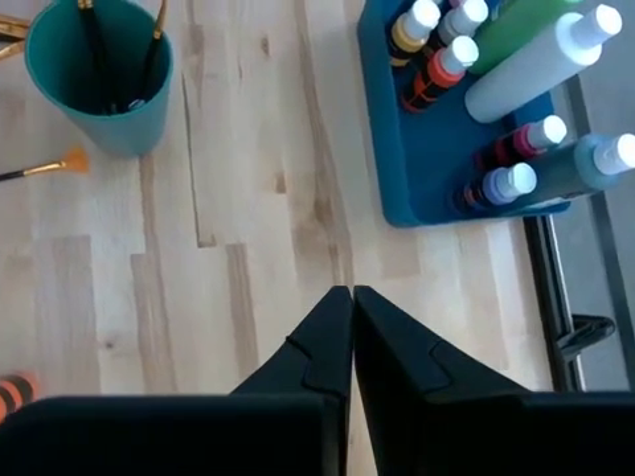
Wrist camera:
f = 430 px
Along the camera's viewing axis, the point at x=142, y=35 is 0.294 m out.
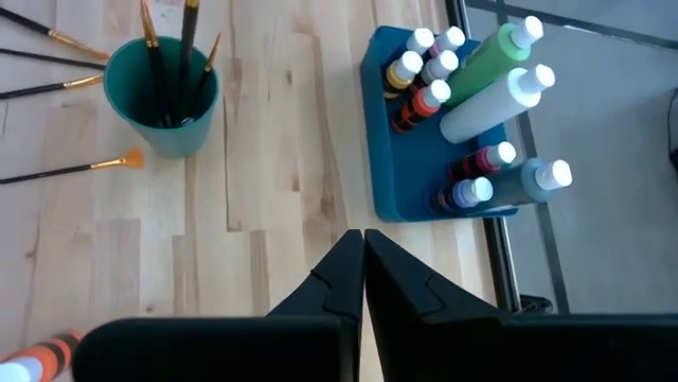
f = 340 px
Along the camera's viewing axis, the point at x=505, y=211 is 0.440 m out.
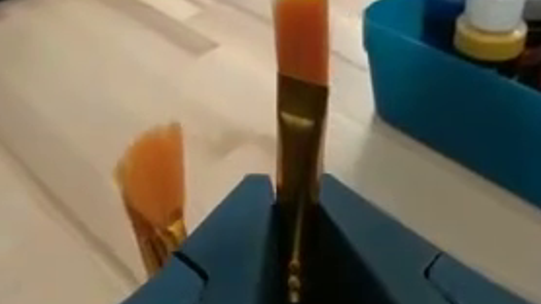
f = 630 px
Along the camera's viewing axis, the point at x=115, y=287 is 0.301 m out.
